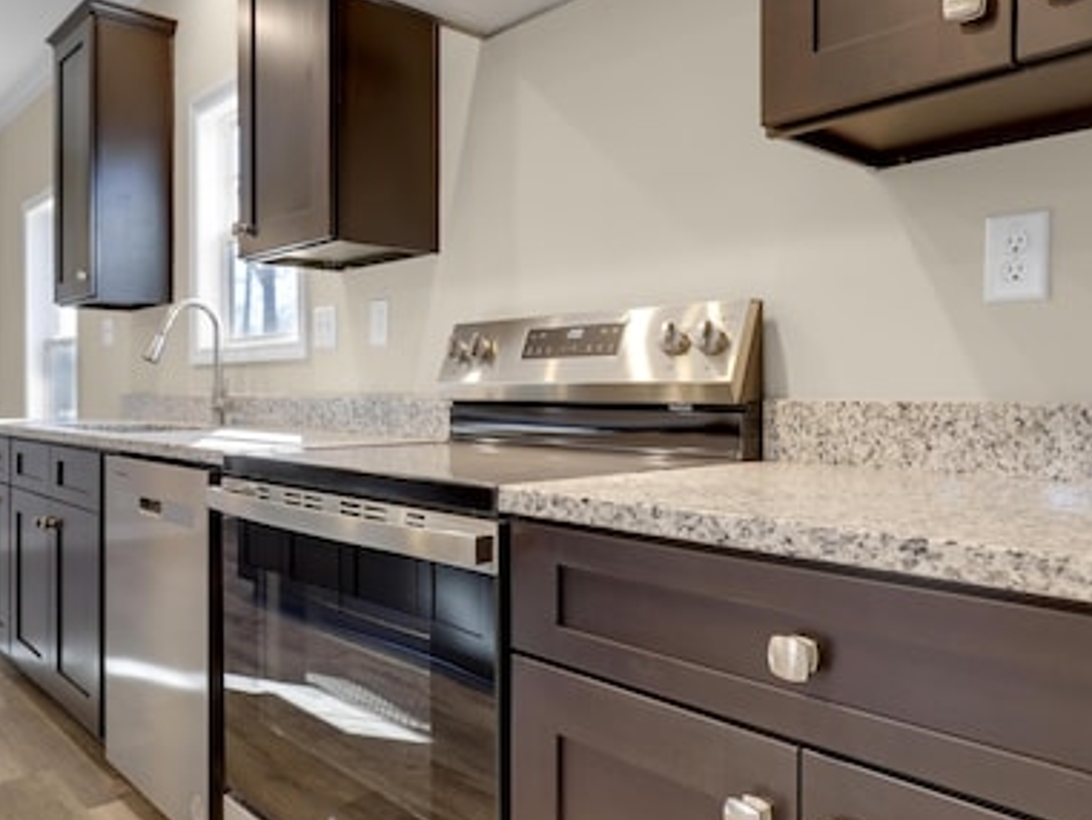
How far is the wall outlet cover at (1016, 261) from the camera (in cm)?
118.6
